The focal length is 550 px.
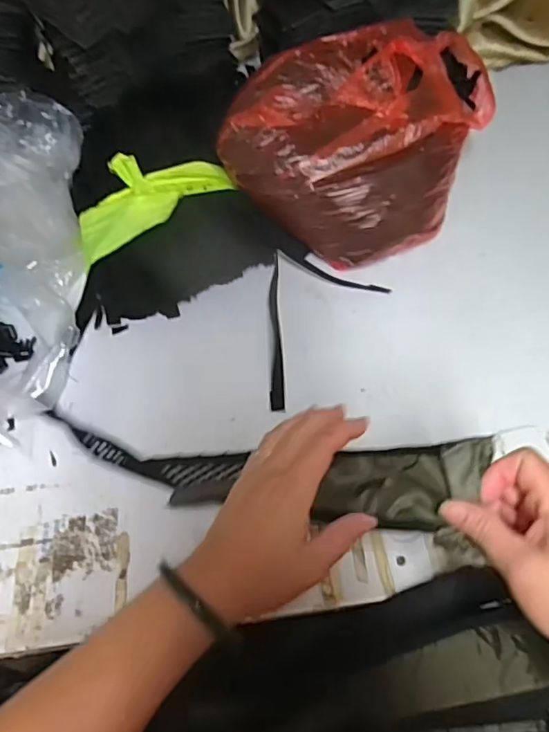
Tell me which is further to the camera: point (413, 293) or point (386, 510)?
point (413, 293)

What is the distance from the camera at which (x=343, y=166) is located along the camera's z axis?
1.892ft

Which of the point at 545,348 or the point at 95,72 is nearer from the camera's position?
the point at 545,348

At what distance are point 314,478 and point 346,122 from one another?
0.423m

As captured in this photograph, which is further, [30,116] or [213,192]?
[30,116]

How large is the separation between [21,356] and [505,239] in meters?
0.590

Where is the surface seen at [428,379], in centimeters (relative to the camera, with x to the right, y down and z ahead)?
(16.2, 1.4, 57.4)

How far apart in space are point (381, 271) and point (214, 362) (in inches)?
8.73

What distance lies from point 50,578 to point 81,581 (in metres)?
0.029

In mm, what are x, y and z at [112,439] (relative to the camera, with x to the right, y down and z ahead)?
(-164, 75, 553)

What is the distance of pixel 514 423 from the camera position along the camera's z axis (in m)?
0.542

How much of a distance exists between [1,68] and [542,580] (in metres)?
0.848

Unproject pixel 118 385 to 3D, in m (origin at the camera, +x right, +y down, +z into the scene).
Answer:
(-0.170, 0.021, 0.594)

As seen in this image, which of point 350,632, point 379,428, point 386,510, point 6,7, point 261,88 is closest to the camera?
point 386,510

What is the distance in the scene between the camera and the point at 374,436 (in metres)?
0.550

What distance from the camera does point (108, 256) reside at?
60.9 centimetres

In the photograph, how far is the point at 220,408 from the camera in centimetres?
57.4

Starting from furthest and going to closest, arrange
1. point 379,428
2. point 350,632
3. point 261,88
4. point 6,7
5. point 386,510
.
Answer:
1. point 6,7
2. point 261,88
3. point 379,428
4. point 350,632
5. point 386,510

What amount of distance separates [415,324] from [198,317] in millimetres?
247

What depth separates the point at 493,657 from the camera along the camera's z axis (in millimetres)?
400

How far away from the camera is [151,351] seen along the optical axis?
61.8 cm

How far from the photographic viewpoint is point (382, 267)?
640mm

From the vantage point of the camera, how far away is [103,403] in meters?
0.582
